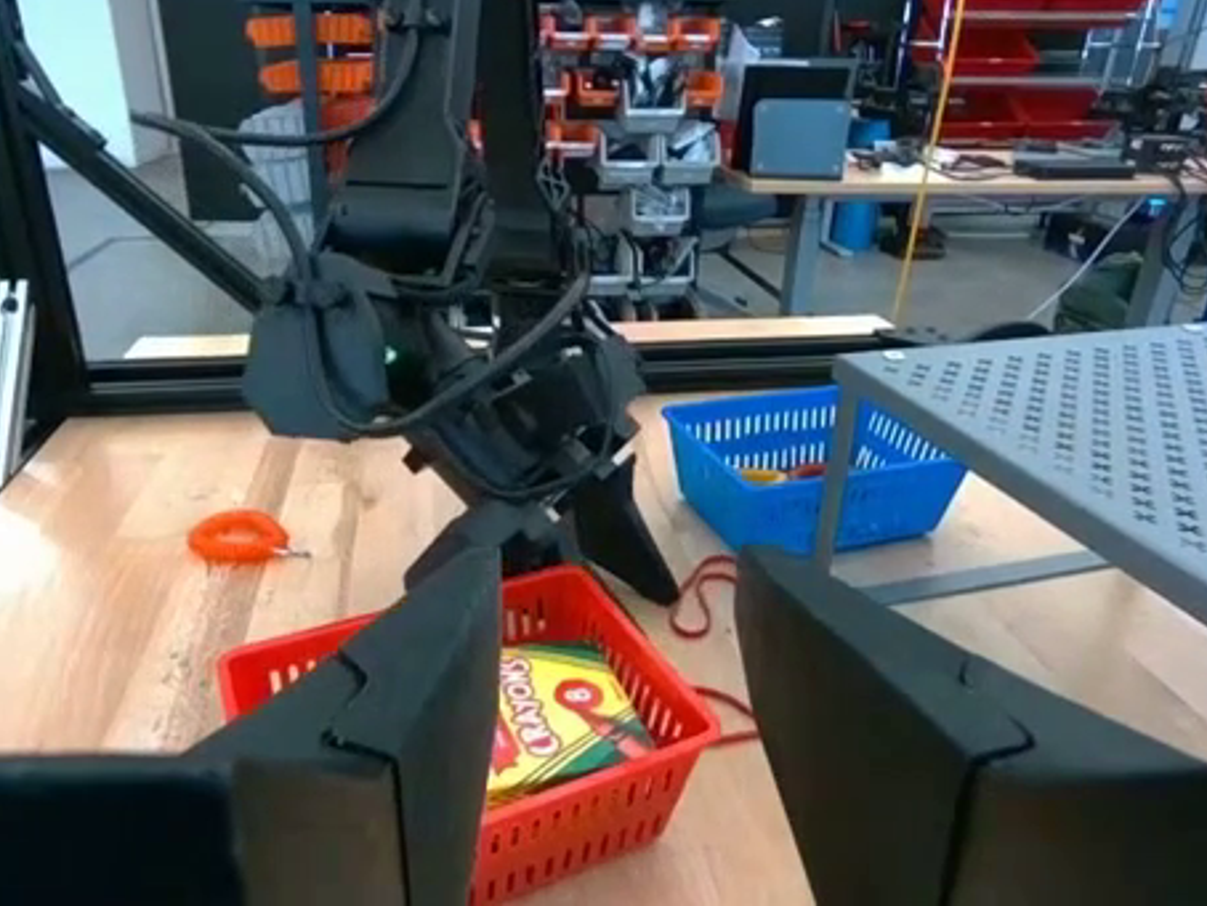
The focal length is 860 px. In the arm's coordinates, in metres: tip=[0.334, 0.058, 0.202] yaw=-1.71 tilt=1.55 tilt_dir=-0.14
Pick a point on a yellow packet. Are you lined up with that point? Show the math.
Yellow packet: pixel (556, 708)
Spot straight below the gripper: below the picture
Offset right in the picture ≈ -0.006 m
Offset up in the picture ≈ 0.158 m
Picture right, in the arm's axes = (cos(yaw), sin(yaw)) = (cos(-1.71), sin(-1.71)) = (-0.139, -0.990)
Picture up, in the arm's axes = (-sin(yaw), cos(yaw)) = (0.990, -0.139)
Move = offset right * picture right + offset up * picture up = -0.006 * (-0.139, -0.990) + 0.158 * (0.990, -0.139) = (0.157, -0.016) m
New position = tip + move = (0.334, 0.058) + (0.157, -0.016) = (0.491, 0.042) m
Length of the move = sqrt(0.157^2 + (-0.016)^2) = 0.158 m
Lined up (within 0.02 m)? 0.158 >= 0.02, so no
